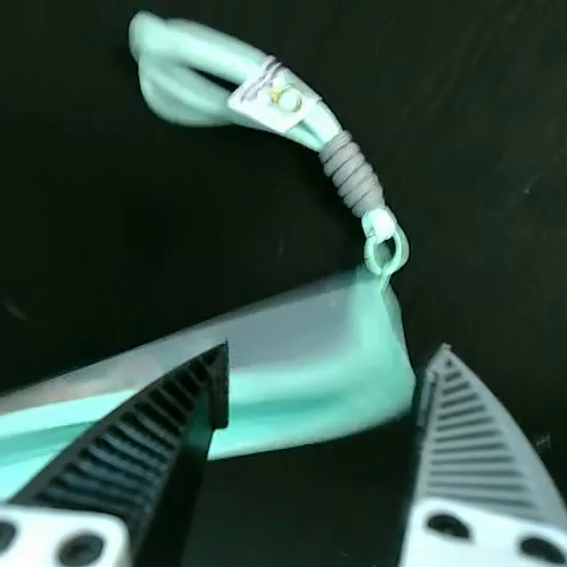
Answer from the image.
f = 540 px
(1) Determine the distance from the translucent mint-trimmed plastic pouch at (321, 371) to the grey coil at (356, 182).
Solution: About 7.7 cm.
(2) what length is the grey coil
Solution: Maybe 3.2 cm.
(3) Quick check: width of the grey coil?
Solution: 1.5 cm wide.
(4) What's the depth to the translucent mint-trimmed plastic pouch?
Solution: I'd say 21.4 cm.
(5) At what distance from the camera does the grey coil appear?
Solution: That's 21.6 cm.
